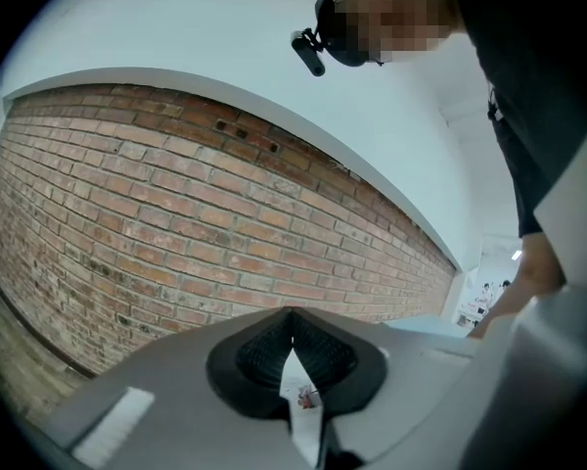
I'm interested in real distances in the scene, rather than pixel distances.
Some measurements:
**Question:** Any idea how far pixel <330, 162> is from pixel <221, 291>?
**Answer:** 627 mm.

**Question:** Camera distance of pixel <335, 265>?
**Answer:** 602 mm.

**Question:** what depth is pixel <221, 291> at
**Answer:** 442 mm.

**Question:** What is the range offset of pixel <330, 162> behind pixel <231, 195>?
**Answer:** 118 mm.

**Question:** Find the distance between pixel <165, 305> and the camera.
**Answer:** 371 mm.

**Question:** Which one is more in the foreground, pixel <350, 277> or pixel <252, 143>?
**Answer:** Pixel <252, 143>.

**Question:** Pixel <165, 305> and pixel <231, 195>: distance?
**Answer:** 431 mm.

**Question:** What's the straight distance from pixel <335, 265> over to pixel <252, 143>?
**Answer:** 561 mm.

